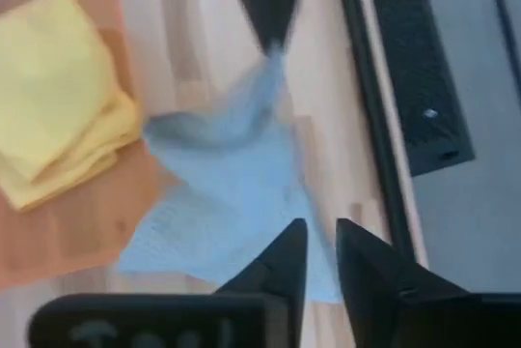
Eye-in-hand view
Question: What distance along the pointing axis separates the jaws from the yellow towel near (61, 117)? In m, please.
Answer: 0.194 m

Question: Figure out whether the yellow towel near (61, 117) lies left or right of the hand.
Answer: left

